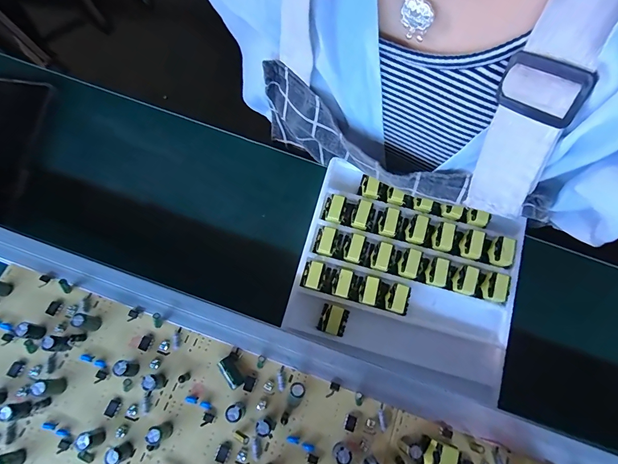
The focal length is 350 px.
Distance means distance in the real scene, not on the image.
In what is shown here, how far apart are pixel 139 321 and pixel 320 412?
0.143 meters

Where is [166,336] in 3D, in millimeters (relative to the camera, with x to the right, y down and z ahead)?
(-101, 74, 254)

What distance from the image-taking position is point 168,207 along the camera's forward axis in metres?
0.353

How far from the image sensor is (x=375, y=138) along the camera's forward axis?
0.258 meters

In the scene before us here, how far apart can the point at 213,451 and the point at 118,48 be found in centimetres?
119.1

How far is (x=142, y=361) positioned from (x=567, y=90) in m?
0.291

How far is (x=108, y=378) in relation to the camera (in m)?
0.244

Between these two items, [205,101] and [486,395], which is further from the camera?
[205,101]

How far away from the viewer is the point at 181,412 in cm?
23.8

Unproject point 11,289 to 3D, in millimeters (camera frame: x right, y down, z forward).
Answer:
(-216, 42, 265)

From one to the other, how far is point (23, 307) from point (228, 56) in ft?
4.230

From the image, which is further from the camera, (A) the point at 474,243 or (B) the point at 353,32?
(A) the point at 474,243

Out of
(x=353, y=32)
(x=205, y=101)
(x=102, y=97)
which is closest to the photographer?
(x=353, y=32)

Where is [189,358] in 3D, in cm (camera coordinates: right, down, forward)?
(-8.2, 8.8, 25.0)

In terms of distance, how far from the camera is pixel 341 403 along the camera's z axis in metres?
0.239

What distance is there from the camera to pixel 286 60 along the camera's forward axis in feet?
0.813

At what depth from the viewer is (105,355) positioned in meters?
0.250

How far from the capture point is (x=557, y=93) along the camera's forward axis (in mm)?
155

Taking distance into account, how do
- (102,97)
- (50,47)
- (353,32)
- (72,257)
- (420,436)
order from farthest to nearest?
(50,47)
(102,97)
(72,257)
(420,436)
(353,32)

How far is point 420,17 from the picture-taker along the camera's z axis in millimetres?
182

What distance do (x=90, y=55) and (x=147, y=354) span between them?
114.8 cm

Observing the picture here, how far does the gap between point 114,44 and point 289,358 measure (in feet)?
3.840

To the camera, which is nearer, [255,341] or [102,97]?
[255,341]
